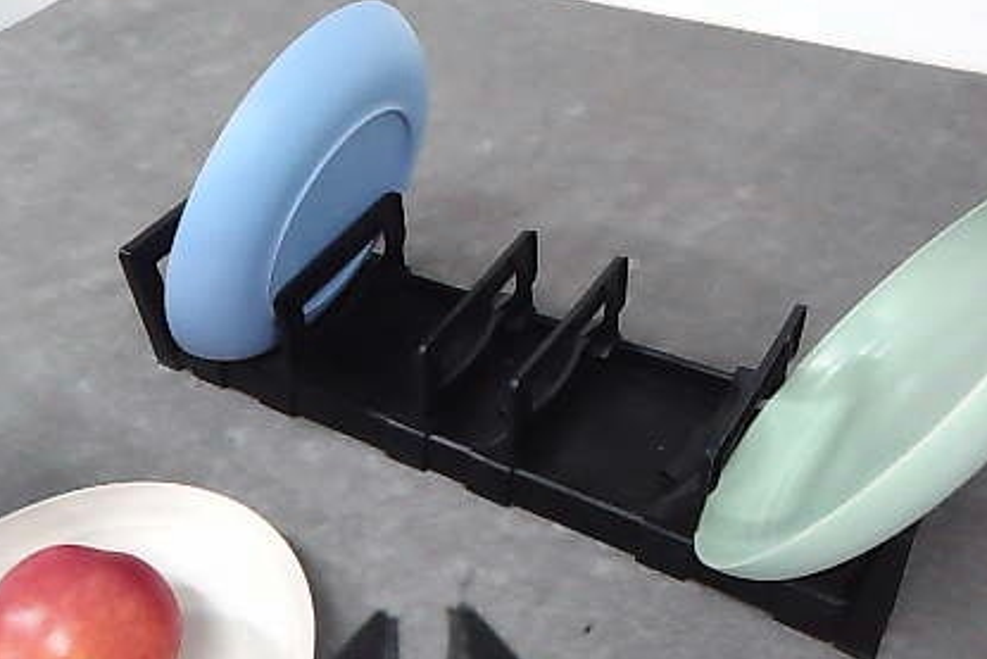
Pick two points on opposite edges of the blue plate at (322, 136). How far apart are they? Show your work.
Physical size ≈ 18.3 cm
Edges: (170, 327), (413, 34)
Size in the image = √((413 - 170)² + (327 - 34)²) = 381 px
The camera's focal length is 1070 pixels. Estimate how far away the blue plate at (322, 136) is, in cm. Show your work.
Distance from the camera = focal length × physical size / size in the image = 1070 × 18.3 / 381 = 51.4 cm
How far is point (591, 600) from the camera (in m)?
0.47
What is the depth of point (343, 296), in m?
0.59
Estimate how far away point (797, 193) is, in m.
0.67
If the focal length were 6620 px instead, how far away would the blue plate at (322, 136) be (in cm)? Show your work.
Distance from the camera = focal length × physical size / size in the image = 6620 × 18.3 / 381 = 318.0 cm
